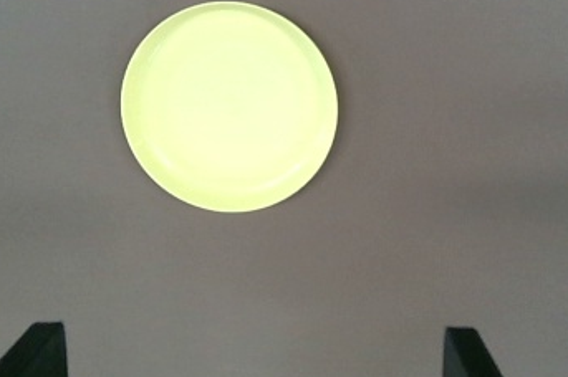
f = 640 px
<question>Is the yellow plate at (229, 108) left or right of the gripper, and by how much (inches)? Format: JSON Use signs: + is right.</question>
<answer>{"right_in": -2.0}</answer>
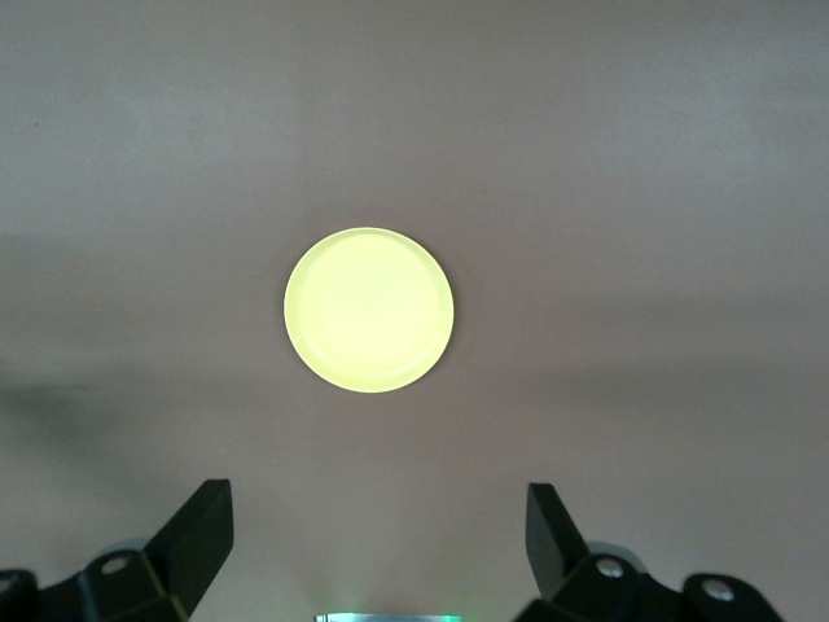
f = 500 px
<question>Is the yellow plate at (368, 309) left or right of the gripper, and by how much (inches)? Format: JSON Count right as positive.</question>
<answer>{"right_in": -1.6}</answer>
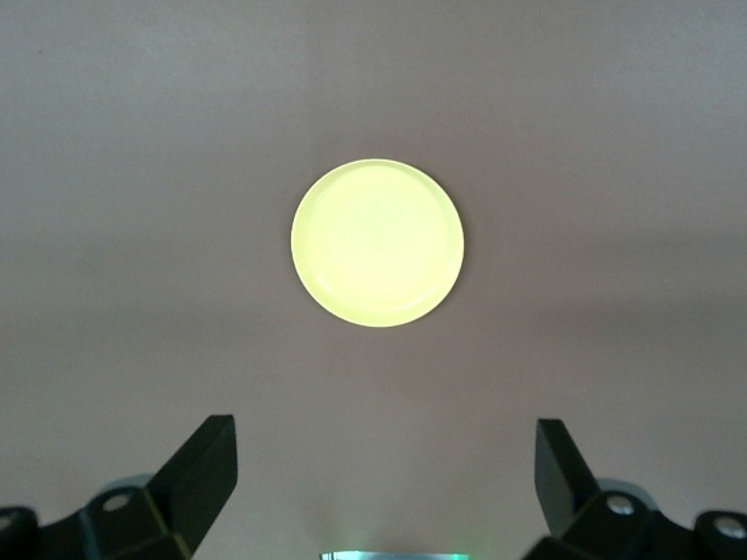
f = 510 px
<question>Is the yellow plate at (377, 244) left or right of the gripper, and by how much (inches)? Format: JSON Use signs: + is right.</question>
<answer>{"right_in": -1.5}</answer>
